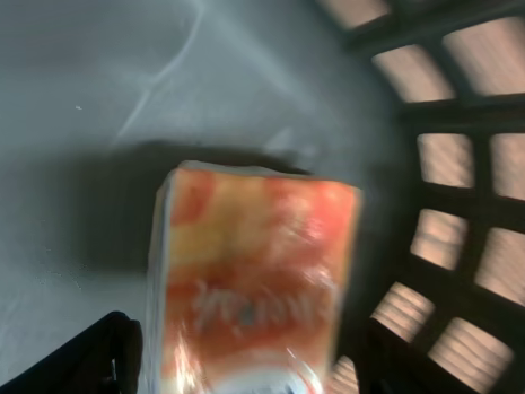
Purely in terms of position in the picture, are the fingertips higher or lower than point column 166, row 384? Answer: higher
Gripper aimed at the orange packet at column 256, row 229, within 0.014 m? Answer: no
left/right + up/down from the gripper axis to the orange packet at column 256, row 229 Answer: 0.004 m right / 0.027 m up
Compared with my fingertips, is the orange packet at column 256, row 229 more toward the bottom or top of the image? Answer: top
